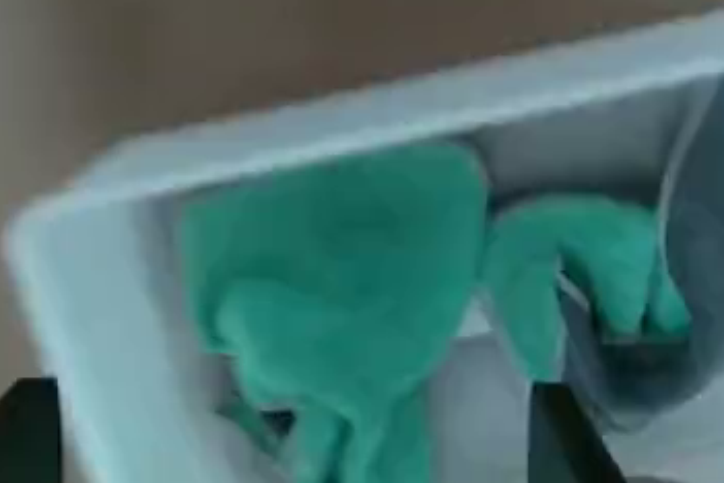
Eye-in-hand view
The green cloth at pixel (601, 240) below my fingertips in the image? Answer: no
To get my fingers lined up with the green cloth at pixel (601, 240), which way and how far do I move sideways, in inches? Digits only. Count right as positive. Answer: +4.5
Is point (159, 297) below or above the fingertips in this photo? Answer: above
